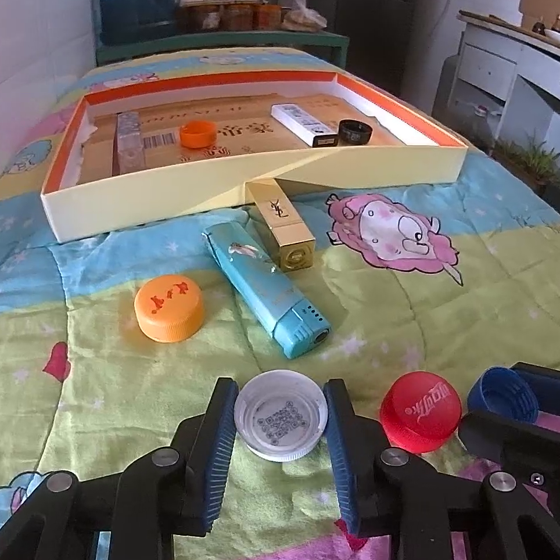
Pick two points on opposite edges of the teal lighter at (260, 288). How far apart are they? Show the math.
True size ~ 2.2 cm
Edges: (244, 301), (283, 272)
Apparent size = sqrt((283 - 244)**2 + (301 - 272)**2) = 49 px
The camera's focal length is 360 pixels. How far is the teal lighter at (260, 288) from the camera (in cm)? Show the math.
Depth = focal length * true size / apparent size = 360 * 2.2 / 49 = 16.2 cm
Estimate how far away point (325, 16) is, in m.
1.644
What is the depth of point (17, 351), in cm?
12.8
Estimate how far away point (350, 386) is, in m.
0.132
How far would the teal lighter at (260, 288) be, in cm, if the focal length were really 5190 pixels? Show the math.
Depth = focal length * true size / apparent size = 5190 * 2.2 / 49 = 233.0 cm
